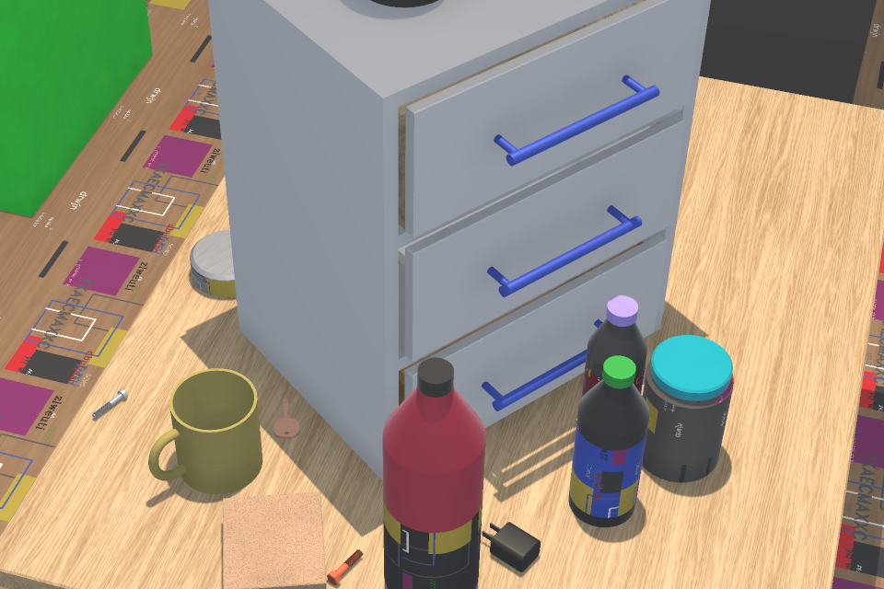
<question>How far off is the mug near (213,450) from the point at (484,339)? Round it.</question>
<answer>0.3 meters</answer>
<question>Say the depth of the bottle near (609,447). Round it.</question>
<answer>1.5 meters</answer>
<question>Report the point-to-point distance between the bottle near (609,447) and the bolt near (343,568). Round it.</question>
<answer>0.3 meters</answer>
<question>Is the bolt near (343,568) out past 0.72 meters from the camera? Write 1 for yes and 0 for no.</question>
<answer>1</answer>
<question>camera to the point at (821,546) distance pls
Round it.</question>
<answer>1.6 meters</answer>
